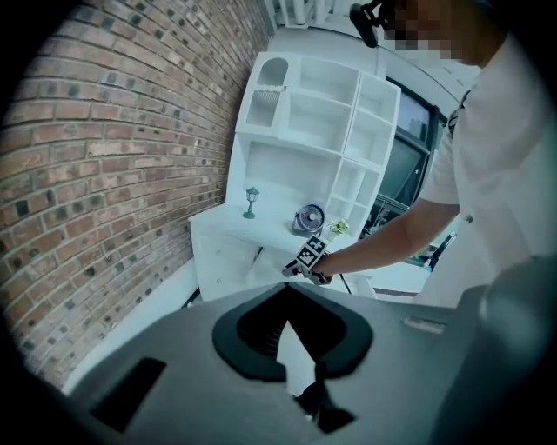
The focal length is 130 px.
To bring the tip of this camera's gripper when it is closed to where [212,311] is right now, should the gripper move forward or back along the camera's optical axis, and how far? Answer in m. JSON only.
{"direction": "back", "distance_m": 0.049}

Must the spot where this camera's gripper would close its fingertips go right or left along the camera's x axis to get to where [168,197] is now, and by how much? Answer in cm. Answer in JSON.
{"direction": "left", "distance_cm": 59.5}

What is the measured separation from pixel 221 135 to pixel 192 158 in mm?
310

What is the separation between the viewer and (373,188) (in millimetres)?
743

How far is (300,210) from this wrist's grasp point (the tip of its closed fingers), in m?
0.60

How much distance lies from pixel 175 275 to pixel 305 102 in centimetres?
145.7

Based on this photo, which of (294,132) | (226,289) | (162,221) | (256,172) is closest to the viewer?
(162,221)

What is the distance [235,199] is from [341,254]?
0.91 meters

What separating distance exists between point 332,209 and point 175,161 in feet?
3.89

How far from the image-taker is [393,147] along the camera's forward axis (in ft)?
3.58

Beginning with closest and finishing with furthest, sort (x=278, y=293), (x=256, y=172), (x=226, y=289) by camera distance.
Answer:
(x=278, y=293) < (x=226, y=289) < (x=256, y=172)

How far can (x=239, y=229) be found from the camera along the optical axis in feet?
2.14

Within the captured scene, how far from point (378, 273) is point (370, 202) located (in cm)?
107.4

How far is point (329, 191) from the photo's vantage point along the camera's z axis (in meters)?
0.85

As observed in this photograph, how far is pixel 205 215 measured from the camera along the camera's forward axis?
690 mm

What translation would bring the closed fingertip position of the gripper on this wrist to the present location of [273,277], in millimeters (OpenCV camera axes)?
(-41, 207, 463)

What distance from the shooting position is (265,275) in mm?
577

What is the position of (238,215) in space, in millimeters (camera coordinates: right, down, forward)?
(-267, -31, 792)

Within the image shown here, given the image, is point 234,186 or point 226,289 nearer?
point 226,289

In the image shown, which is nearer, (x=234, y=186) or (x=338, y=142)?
(x=338, y=142)

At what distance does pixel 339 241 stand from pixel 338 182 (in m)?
0.53

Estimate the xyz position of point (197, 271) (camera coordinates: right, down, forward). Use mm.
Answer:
(-545, 334, 749)

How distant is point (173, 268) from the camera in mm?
694

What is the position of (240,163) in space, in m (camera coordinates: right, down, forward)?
(-0.310, -0.441, 0.941)

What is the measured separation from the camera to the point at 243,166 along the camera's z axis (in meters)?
1.00

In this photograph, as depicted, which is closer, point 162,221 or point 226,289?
point 162,221

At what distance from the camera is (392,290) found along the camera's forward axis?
1366mm
